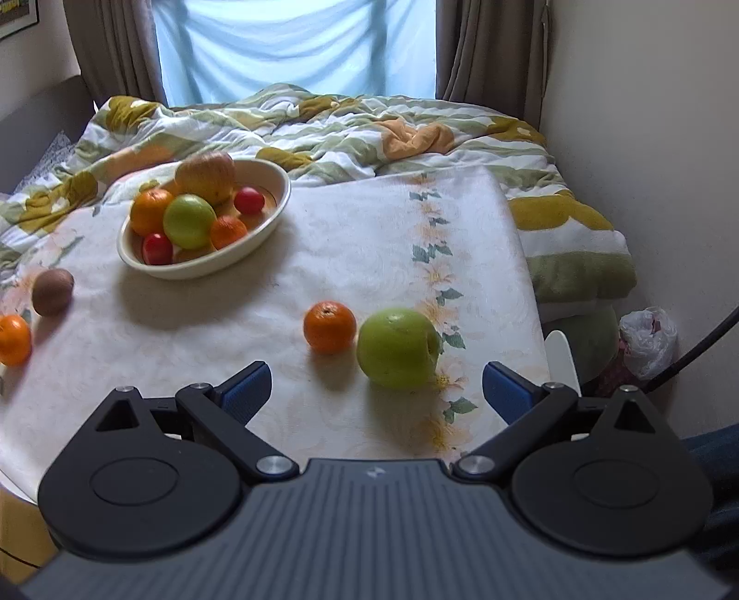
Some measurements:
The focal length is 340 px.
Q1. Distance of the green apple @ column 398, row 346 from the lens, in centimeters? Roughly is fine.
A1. 19 centimeters

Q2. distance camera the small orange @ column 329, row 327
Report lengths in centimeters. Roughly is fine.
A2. 22 centimeters

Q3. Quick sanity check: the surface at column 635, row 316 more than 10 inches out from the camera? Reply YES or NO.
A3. YES

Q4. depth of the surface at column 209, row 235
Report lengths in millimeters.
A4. 293 millimeters

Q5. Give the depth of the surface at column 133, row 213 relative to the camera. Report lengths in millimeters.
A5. 295 millimeters

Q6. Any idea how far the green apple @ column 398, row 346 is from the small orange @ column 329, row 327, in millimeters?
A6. 52 millimeters

